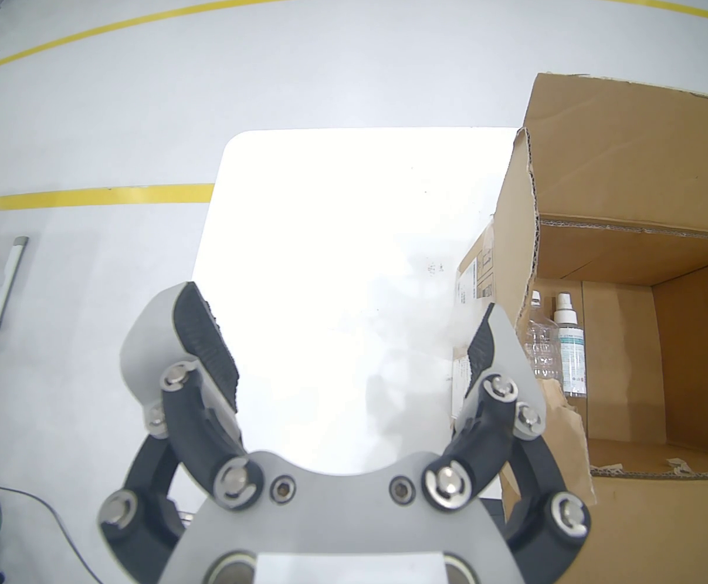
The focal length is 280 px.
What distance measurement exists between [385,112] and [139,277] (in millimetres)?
1332

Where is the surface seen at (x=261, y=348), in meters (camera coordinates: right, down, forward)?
(-0.144, 0.088, 0.431)

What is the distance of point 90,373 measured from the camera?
3.457 feet

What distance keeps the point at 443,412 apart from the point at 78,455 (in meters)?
1.401

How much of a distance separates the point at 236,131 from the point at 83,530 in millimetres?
1788

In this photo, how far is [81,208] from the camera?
1282 millimetres

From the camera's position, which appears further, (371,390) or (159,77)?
(159,77)

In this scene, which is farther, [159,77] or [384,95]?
[159,77]

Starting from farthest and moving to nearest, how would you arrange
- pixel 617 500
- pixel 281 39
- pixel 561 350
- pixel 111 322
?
pixel 281 39, pixel 111 322, pixel 561 350, pixel 617 500

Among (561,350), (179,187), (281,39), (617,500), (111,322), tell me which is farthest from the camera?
(281,39)

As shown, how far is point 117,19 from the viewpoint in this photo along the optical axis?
67.20 inches

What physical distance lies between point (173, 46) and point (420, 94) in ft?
5.035

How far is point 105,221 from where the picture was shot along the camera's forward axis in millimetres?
1250

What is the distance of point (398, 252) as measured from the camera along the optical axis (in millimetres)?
459

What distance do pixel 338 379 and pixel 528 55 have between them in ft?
6.080

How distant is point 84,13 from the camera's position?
1.789 metres

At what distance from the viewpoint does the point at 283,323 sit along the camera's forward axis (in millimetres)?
440

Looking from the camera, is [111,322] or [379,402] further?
[111,322]

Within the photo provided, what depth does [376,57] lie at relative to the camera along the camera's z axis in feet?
4.575

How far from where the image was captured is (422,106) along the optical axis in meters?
1.291

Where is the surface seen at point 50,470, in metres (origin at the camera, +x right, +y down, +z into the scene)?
(-1.201, 0.707, 0.957)

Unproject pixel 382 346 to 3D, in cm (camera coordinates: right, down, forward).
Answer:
(4.3, 8.1, 42.0)

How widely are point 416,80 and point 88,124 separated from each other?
1.827 m
